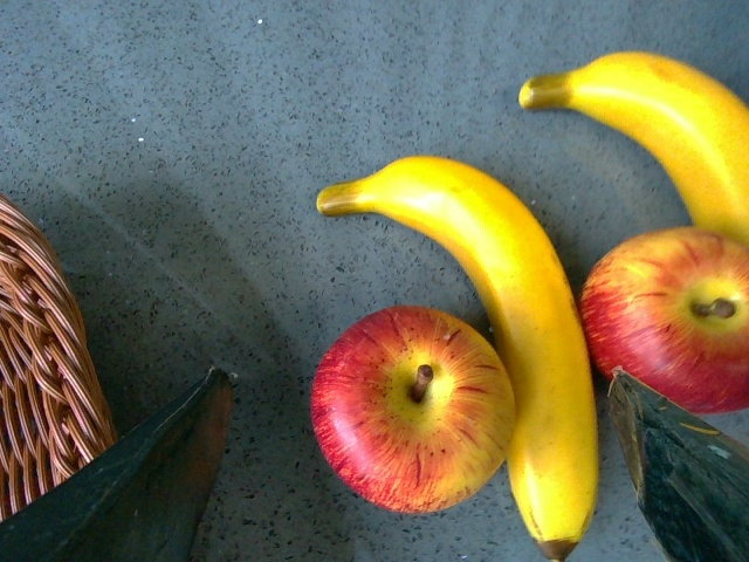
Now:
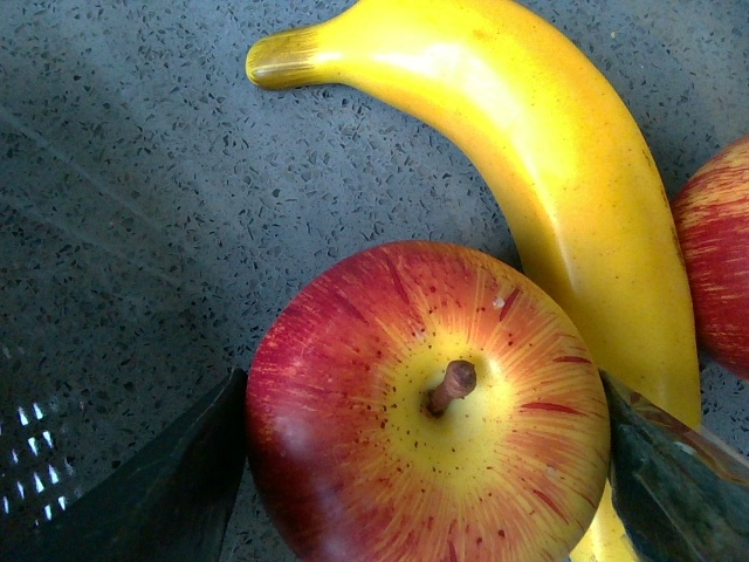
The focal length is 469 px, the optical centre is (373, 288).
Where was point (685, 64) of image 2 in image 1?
[608, 192]
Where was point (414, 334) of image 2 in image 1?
[401, 351]
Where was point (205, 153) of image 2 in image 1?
[289, 255]
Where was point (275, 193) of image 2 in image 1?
[332, 280]
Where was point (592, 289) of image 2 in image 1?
[522, 337]
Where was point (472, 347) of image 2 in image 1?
[432, 359]
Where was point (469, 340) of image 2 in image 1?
[431, 355]
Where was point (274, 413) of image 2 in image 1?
[329, 389]
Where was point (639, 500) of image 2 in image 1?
on the gripper
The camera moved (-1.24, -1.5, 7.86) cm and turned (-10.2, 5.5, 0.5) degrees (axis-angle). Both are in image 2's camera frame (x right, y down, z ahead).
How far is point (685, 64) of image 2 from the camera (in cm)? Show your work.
Same point in image 1: (608, 192)
Lens distortion: small
Without the rotation = (608, 192) rotated by (10.2, -5.5, -0.5) degrees = (564, 105)
Shift in x = 564 - 685 = -121 px
Pixels from centre = 564 - 373 = 191 px
Depth = (focal length * move right - pixels from centre * move ahead) / shift = (469 * (-1.24) - 191 * 7.86) / (-121) = (-581.56 - 1501.26) / (-121) = -2082.82 / (-121) = 17.2 cm
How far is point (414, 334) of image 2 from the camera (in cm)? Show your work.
Same point in image 1: (401, 351)
Lens distortion: small
Without the rotation = (401, 351) rotated by (10.2, -5.5, -0.5) degrees = (356, 267)
Shift in y = 267 - 334 = -67 px
Pixels from centre = 267 - 288 = -21 px
Depth = (focal length * move down - pixels from centre * move ahead) / shift = (469 * (-1.5) - (-21) * 7.86) / (-67) = (-703.5 - (-165.06)) / (-67) = -538.44 / (-67) = 8.0 cm
